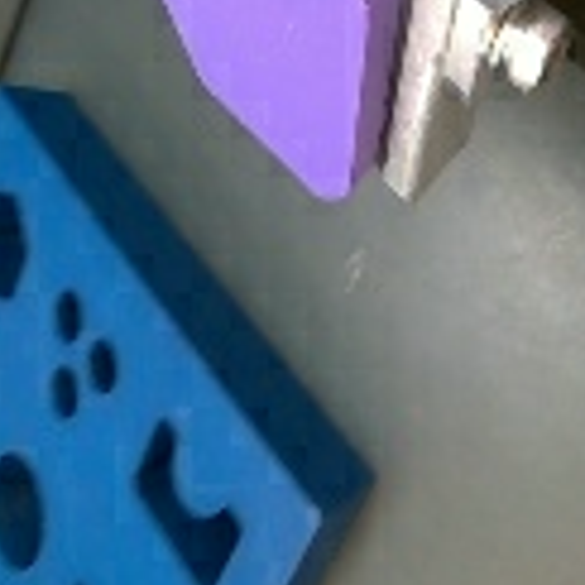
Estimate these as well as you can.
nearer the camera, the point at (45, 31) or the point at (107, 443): The point at (107, 443)
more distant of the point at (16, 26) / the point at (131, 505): The point at (16, 26)
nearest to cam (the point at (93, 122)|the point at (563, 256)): The point at (563, 256)
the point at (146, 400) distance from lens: 32 centimeters
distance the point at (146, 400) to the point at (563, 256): 17 centimeters
